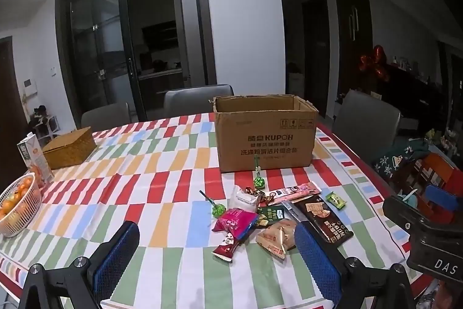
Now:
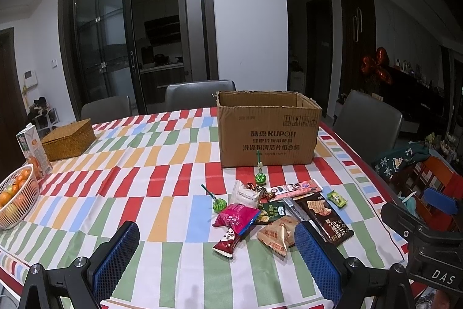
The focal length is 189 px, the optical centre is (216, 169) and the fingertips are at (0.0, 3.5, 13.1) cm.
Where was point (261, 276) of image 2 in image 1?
[261, 279]
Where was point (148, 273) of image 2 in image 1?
[149, 278]
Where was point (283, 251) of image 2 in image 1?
[281, 254]
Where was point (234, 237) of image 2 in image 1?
[233, 241]
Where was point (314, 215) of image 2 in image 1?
[312, 218]
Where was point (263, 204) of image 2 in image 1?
[262, 207]
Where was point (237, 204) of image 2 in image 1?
[236, 209]
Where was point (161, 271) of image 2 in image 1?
[162, 276]
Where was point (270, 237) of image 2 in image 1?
[268, 240]
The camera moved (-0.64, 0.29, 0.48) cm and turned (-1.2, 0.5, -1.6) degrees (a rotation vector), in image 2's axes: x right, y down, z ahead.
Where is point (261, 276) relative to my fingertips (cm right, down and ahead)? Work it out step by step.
Same point in image 1: (261, 279)
Lens distortion: too large to triangulate
Depth ≈ 23.1 cm
Right of the camera ≈ 6.4 cm
Down from the camera ≈ 15.2 cm
From the fingertips = (right, down, depth) - fingertips = (6.4, 15.2, 23.1) - (0.0, 3.5, 13.1) = (6.4, 11.7, 10.0) cm
Between the fingers? no
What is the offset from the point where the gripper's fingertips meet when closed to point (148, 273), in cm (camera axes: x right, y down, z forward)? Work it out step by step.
Same point in image 1: (149, 278)
Lens distortion: too large to triangulate
Depth ≈ 24.0 cm
Right of the camera ≈ -10.2 cm
Down from the camera ≈ 15.8 cm
From the fingertips = (right, down, depth) - fingertips = (-10.2, 15.8, 24.0) - (0.0, 3.5, 13.1) = (-10.2, 12.3, 10.9) cm
Between the fingers? no
